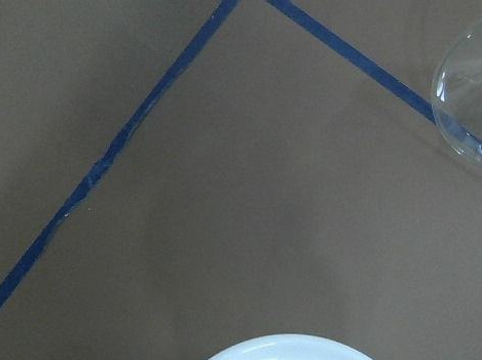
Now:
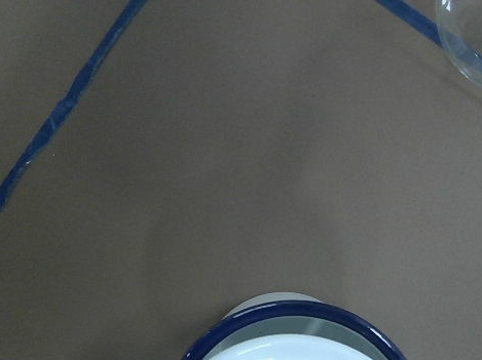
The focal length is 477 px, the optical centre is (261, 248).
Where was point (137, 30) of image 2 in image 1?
[168, 101]
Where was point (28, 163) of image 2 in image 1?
[66, 215]
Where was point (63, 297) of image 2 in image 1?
[92, 338]
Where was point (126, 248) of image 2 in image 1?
[152, 294]
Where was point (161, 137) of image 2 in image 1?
[187, 196]
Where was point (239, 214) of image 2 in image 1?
[255, 266]
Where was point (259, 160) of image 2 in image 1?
[273, 218]
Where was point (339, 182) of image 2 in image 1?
[344, 239]
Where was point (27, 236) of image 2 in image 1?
[61, 281]
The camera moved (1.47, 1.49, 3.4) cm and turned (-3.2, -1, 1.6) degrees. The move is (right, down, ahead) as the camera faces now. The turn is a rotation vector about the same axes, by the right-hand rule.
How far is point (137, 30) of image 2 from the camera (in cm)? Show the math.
In image 1: (168, 101)
Lens distortion: small
With the camera's turn undone = (168, 101) rotated by (3.2, 1, -1.6) degrees = (170, 74)
Shift in y = 74 - 30 = 44 px
Pixels from centre = 74 - 248 = -174 px
Depth = (focal length * move down - pixels from centre * move ahead) / shift = (477 * 1.49 - (-174) * 3.4) / 44 = (710.73 - (-591.6)) / 44 = 1302.33 / 44 = 29.6 cm
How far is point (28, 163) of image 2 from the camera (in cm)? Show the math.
In image 1: (66, 215)
Lens distortion: small
With the camera's turn undone = (66, 215) rotated by (3.2, 1, -1.6) degrees = (73, 194)
Shift in x = 73 - 28 = 45 px
Pixels from centre = 73 - 261 = -188 px
Depth = (focal length * move right - pixels from centre * move ahead) / shift = (477 * 1.47 - (-188) * 3.4) / 45 = (701.19 - (-639.2)) / 45 = 1340.39 / 45 = 29.8 cm
